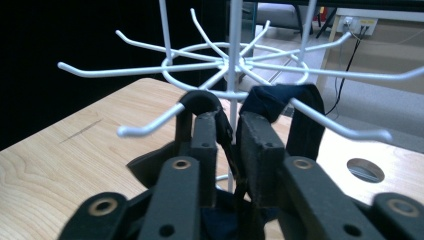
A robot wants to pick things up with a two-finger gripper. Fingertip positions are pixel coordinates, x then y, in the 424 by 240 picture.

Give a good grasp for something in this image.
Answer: [[154, 168], [156, 137]]

